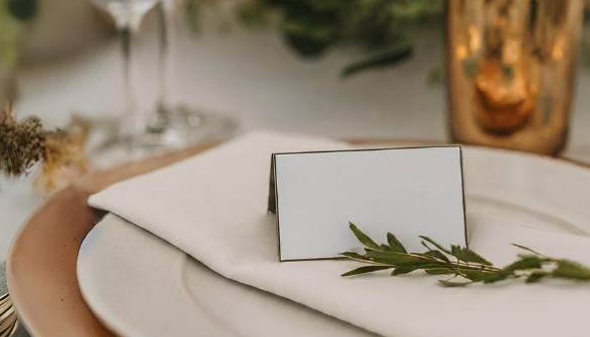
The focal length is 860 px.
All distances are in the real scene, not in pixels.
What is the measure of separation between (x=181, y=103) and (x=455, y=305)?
504 millimetres

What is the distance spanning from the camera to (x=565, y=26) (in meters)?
0.56

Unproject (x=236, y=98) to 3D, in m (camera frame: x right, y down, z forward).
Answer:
(-0.06, -0.07, 0.80)

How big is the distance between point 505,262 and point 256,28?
1.92ft

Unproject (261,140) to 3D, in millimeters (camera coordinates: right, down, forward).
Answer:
(-20, -16, 507)

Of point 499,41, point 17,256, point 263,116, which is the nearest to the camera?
point 17,256

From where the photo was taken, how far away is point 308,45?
0.78 metres

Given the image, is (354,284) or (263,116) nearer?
(354,284)

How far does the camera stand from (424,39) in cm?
84

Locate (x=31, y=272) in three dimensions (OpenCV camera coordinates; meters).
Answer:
(-0.11, 0.04, 0.36)

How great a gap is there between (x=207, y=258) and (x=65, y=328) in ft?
0.24

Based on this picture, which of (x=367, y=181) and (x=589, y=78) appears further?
(x=589, y=78)

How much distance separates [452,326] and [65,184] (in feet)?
0.88

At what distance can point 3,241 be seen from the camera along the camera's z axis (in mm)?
463

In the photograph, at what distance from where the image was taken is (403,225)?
40cm

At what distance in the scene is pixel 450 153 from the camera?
40 cm

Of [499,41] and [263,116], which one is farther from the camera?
[263,116]

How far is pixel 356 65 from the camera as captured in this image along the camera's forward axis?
2.37 feet

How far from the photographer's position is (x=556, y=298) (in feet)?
1.09

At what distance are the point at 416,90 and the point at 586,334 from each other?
1.67 feet

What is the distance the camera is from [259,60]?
88 cm

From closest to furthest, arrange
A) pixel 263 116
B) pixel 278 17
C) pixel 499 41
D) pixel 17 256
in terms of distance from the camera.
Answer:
pixel 17 256 → pixel 499 41 → pixel 263 116 → pixel 278 17

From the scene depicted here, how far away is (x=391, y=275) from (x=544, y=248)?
0.26 feet
